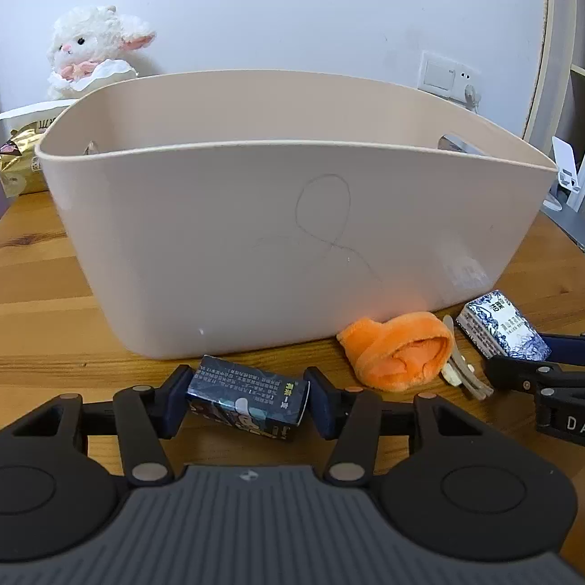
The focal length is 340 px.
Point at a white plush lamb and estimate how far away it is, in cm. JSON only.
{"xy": [92, 43], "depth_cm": 31.8}
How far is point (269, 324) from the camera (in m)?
0.159
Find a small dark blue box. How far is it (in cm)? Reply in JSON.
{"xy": [257, 401], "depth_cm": 13.1}
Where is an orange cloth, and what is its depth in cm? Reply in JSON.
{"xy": [399, 354], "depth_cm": 16.8}
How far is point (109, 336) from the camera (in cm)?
19.2
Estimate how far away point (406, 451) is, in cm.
14.1
